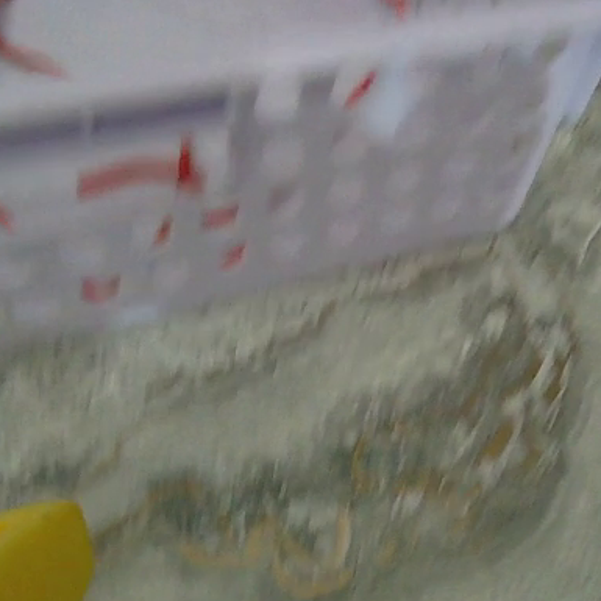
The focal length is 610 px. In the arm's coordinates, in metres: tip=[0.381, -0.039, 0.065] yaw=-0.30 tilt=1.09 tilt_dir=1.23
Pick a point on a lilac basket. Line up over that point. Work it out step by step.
Lilac basket: at (273, 156)
Spot straight below the gripper: (375, 594)
Gap right in the picture ≈ -0.024 m
Gap up in the picture ≈ 0.066 m
Picture right, in the arm's axes = (cos(yaw), sin(yaw)) = (cos(-0.30), sin(-0.30)) = (0.955, -0.296)
Picture up, in the arm's axes = (-sin(yaw), cos(yaw)) = (0.296, 0.955)
Move = gap right · picture right + gap up · picture up = -0.024 · (0.955, -0.296) + 0.066 · (0.296, 0.955) = (-0.003, 0.070) m
New position = tip + move = (0.381, -0.039) + (-0.003, 0.070) = (0.378, 0.031) m
Distance to move = √((-0.003)² + 0.070²) = 0.070 m
Lined up before the move (within 0.02 m)? 0.070 ≥ 0.02, so no
